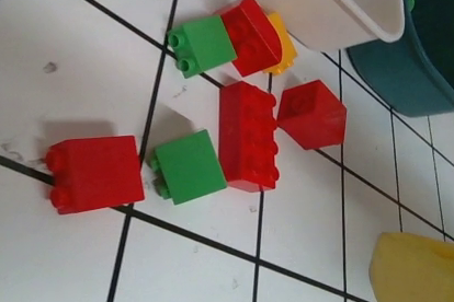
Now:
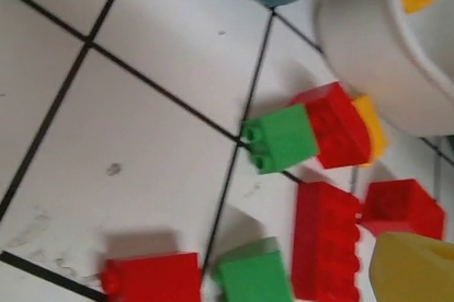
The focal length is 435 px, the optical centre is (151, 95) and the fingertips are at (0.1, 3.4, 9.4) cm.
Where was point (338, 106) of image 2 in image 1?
[251, 15]
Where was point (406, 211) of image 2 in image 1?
[314, 106]
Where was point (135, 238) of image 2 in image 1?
[75, 127]
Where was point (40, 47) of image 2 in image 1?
out of view
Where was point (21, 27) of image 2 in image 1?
out of view
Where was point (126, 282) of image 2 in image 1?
[70, 159]
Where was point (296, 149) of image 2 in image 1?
[216, 52]
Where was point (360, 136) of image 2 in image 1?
[271, 42]
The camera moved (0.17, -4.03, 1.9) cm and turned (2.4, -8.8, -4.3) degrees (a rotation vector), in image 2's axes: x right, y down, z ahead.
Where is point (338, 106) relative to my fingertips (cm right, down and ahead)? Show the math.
In image 1: (251, 15)
Lens distortion: small
Without the rotation = (251, 15) rotated by (-2.4, 8.8, 4.3) degrees = (329, 41)
Shift in y = 41 - 106 = -65 px
Pixels from centre = 41 - 95 = -54 px
Depth = (focal length · move down - pixels from centre · move ahead) / shift = (435 · (-4.03) - (-54) · 1.9) / (-65) = (-1753.05 - (-102.6)) / (-65) = -1650.45 / (-65) = 25.4 cm
Right of the camera = (x - centre x) · depth / focal length = (338 - 151) · 25.4 / 435 = 10.9 cm
Down from the camera = (y - centre y) · depth / focal length = (106 - 95) · 25.4 / 435 = 0.6 cm
From the fingertips = (right, down, depth) - fingertips = (10.9, 0.6, 25.4) - (0.1, 3.4, 9.4) = (10.8, -2.8, 16.0) cm
Is that point where the fingertips would close? no
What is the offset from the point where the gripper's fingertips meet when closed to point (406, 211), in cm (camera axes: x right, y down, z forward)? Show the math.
In image 1: (314, 106)
Lens distortion: small
Without the rotation = (314, 106) rotated by (-2.4, 8.8, 4.3) degrees = (394, 142)
Shift in y = 142 - 211 = -69 px
Pixels from centre = 142 - 95 = 47 px
Depth = (focal length · move down - pixels from centre · move ahead) / shift = (435 · (-4.03) - 47 · 1.9) / (-69) = (-1753.05 - 89.3) / (-69) = -1842.35 / (-69) = 26.7 cm
Right of the camera ≈ 15.8 cm
Down from the camera ≈ 7.2 cm
From the fingertips = (right, down, depth) - fingertips = (15.8, 7.2, 26.7) - (0.1, 3.4, 9.4) = (15.7, 3.8, 17.3) cm
Is that point where the fingertips would close? no
